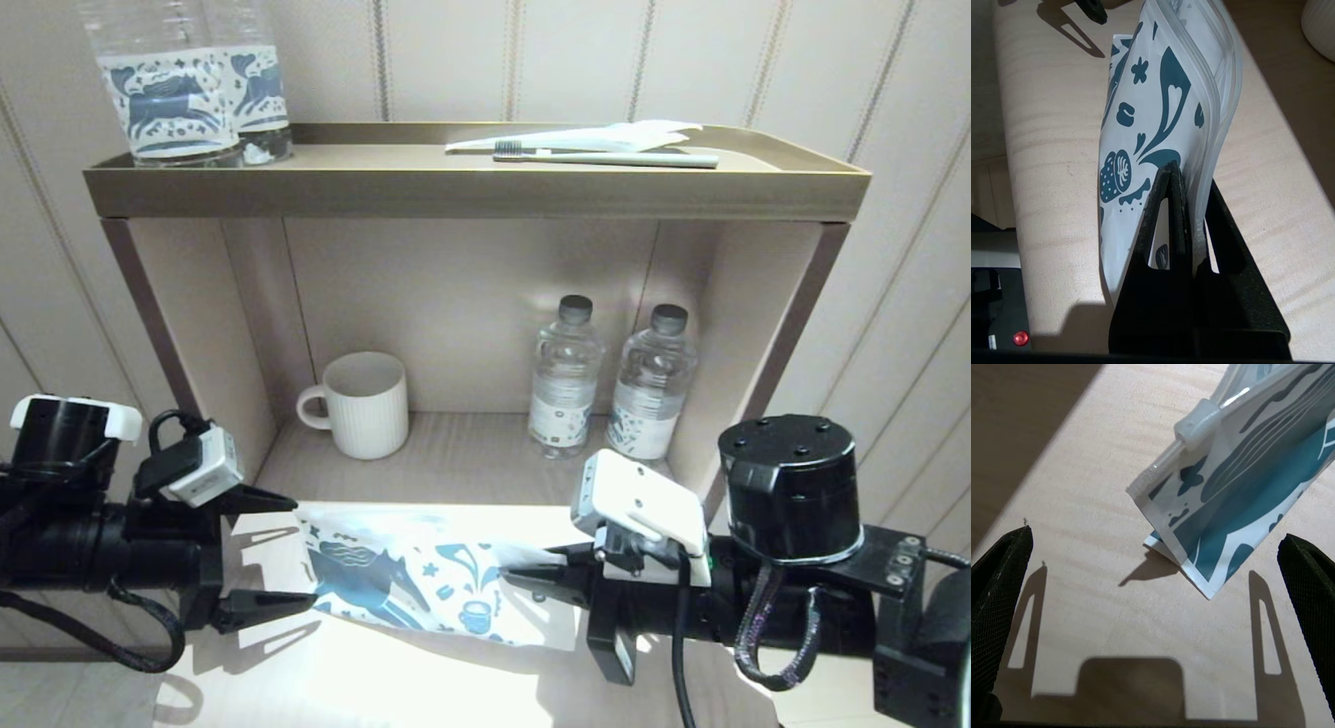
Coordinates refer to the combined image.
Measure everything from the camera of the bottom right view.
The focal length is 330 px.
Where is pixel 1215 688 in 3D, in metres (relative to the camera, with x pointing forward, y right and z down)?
(0.144, 0.027, 0.062)

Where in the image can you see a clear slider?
[1197,426]

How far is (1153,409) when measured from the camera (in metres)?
0.192

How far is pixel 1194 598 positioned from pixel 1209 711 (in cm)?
4.9

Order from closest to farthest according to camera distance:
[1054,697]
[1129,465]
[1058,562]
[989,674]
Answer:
[989,674], [1054,697], [1058,562], [1129,465]

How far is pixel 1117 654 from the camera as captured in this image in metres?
0.145

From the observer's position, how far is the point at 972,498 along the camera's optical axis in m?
0.165

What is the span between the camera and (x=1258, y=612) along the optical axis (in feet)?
0.513

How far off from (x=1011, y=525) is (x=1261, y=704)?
14.3 centimetres

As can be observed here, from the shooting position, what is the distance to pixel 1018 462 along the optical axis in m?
0.174

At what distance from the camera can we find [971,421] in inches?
7.14

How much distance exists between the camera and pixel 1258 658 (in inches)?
5.89

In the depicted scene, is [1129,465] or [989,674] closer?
[989,674]

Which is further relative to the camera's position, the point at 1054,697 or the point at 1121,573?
the point at 1121,573

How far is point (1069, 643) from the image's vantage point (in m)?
0.145

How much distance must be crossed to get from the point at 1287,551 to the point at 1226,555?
4.7cm

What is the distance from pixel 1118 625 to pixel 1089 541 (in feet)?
0.143

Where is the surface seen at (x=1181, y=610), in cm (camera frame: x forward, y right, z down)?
(15.4, 1.3, 3.0)
